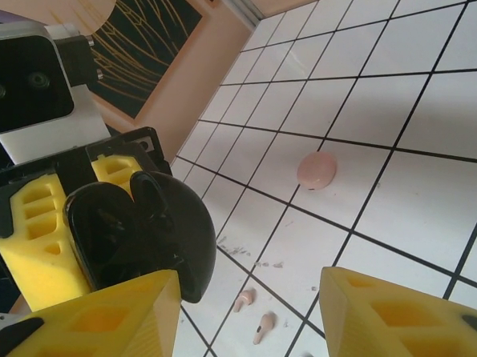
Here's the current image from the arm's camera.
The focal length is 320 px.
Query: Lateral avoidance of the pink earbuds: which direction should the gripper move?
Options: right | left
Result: left
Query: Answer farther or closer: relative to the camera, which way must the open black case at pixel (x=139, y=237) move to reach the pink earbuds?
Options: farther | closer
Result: farther
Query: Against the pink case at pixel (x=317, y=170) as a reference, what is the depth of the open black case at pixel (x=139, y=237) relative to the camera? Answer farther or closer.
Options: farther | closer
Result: closer
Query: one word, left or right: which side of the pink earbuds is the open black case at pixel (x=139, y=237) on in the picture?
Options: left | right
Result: left
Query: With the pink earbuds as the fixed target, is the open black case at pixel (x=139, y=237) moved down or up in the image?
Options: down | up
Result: down
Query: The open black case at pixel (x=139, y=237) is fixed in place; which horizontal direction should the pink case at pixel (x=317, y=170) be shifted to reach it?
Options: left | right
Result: left
